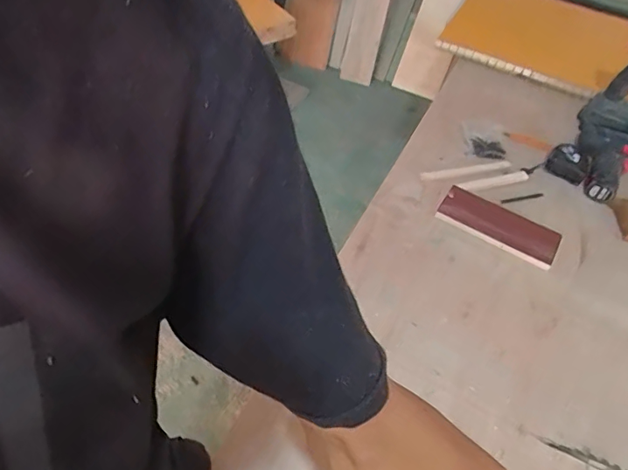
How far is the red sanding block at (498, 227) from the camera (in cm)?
82.3
